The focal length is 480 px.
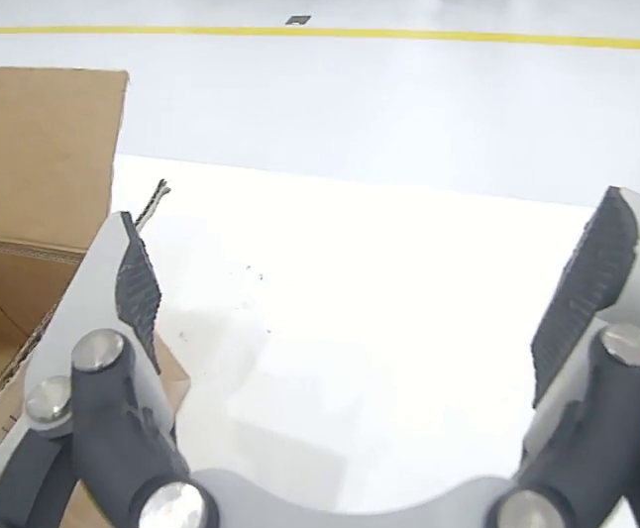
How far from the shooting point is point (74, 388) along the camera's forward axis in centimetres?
8.1

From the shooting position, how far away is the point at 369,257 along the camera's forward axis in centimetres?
42.9

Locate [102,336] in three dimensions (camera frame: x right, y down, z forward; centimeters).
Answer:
(-3.8, 1.2, 8.6)

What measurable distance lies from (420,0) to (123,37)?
5.069 feet

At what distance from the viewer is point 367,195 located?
47.8 centimetres

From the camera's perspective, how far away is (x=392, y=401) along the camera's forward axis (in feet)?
1.14

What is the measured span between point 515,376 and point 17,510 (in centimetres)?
31.9

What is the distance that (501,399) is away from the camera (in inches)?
12.95

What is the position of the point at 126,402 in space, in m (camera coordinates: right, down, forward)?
(-0.030, 0.021, 0.079)

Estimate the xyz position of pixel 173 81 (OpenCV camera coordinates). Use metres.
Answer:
(-0.657, -0.797, 2.035)

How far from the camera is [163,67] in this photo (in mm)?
2119

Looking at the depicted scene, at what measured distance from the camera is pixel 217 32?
2.27 meters

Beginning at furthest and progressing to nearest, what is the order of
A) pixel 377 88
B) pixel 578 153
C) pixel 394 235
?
pixel 377 88, pixel 578 153, pixel 394 235

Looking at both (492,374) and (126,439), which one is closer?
(126,439)

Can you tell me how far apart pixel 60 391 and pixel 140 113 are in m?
2.05

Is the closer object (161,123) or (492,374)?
(492,374)

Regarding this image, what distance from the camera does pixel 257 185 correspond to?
52.2cm

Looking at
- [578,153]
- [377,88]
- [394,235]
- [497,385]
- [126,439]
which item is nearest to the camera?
[126,439]

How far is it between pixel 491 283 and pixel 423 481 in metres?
0.16

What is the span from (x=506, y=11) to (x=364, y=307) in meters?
2.14

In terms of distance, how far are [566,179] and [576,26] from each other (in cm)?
99.3

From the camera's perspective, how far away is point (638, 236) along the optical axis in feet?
0.25
